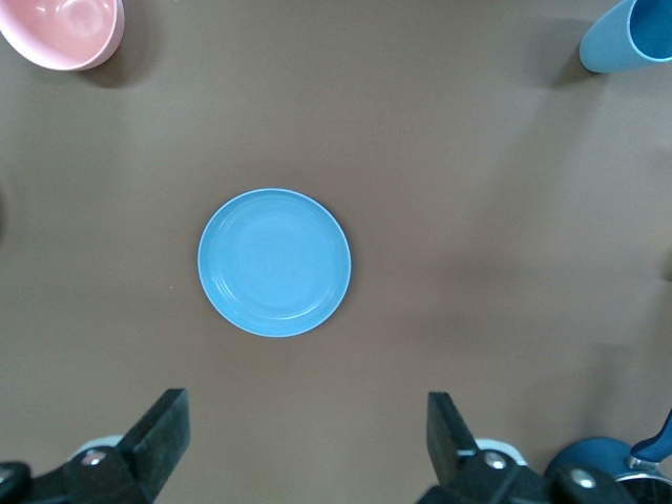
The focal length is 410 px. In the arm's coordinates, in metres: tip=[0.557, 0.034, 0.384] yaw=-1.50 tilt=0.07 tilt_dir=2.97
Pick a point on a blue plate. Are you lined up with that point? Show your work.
Blue plate: at (274, 252)
Where the gripper would land: (332, 245)
Error right in the image ≈ -0.077 m
Error up in the image ≈ -0.010 m
Image right, in the arm's axes = (cos(yaw), sin(yaw)) = (cos(-1.50), sin(-1.50)) = (0.071, -0.997)
Image up, in the arm's axes = (-sin(yaw), cos(yaw)) = (0.997, 0.071)
Move = error right · image right + error up · image up = -0.077 · (0.071, -0.997) + (-0.010) · (0.997, 0.071) = (-0.015, 0.076) m
Goal = tip + move = (0.557, 0.034) + (-0.015, 0.076) = (0.542, 0.110) m
Distance to move = √((-0.015)² + 0.076²) = 0.077 m
Lined up (within 0.02 m)? 0.077 ≥ 0.02, so no
